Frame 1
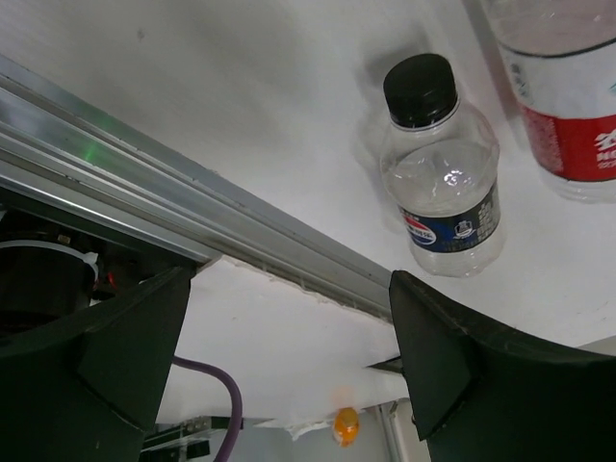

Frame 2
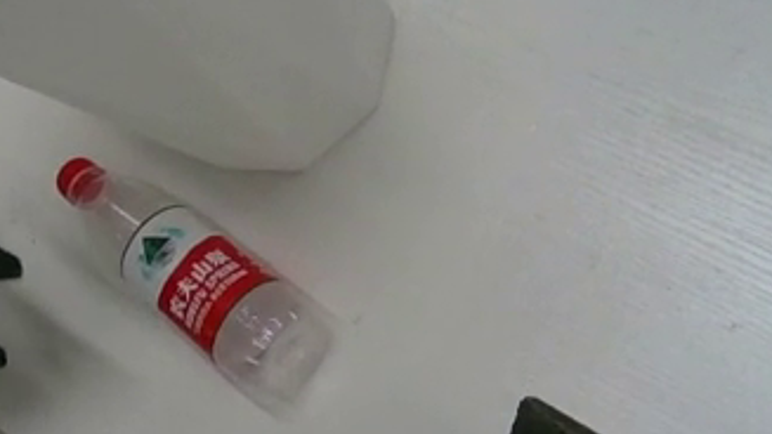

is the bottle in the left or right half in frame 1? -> right
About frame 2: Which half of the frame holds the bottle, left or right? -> left
